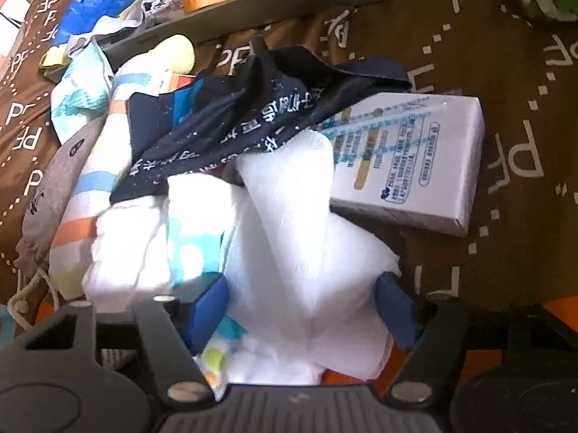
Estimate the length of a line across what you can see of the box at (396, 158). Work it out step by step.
Real size ≈ 5.4 cm
Edge pixels: (389, 221), (405, 94)
Size in the image = √((405 - 389)² + (221 - 94)²) = 128 px
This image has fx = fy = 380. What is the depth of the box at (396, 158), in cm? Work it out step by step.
Distance from the camera = focal length · real size / size in the image = 380 · 5.4 / 128 = 16.0 cm
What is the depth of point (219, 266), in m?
0.15
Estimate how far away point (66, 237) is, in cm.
17.0
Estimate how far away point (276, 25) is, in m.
0.25
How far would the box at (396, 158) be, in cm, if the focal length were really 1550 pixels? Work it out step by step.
Distance from the camera = focal length · real size / size in the image = 1550 · 5.4 / 128 = 65.4 cm
